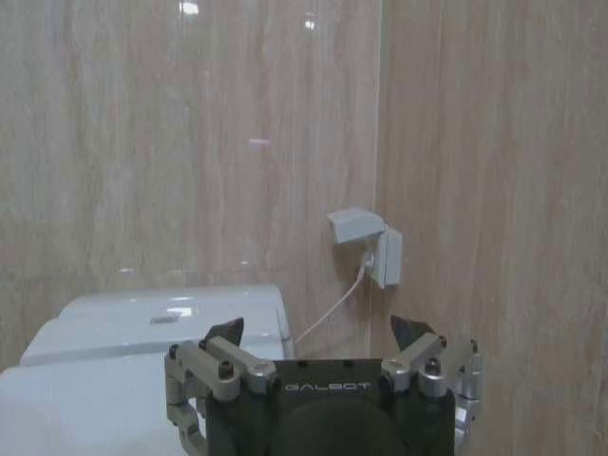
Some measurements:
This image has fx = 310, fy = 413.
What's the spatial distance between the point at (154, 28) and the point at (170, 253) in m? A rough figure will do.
I'd say 0.39 m.

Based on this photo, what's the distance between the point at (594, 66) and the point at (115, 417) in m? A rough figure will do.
roughly 0.62 m

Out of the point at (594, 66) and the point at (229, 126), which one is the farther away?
Farther: the point at (229, 126)

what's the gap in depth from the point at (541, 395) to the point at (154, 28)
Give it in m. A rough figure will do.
The gap is 0.32 m.

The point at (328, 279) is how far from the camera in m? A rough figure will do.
About 0.80 m.

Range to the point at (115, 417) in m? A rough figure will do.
It's about 0.37 m away.

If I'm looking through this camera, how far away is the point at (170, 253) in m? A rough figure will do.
That's 0.72 m.

